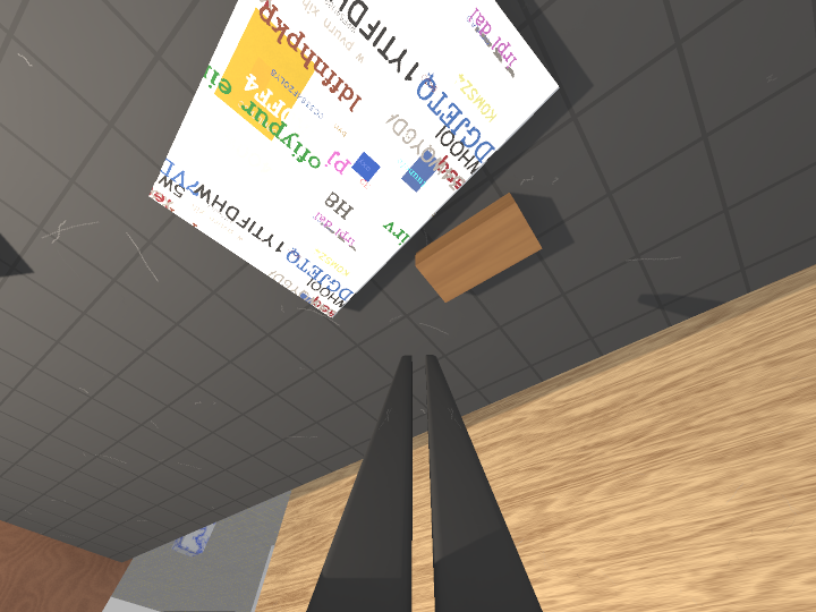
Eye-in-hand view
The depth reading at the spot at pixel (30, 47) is 6.7 inches.
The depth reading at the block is 8.0 inches.
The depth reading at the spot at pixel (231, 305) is 10.1 inches.
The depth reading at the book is 6.8 inches.
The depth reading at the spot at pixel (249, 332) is 10.6 inches.
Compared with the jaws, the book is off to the left.
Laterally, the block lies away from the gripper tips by 1.4 inches right.
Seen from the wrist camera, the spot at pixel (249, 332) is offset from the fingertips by 5.0 inches left.
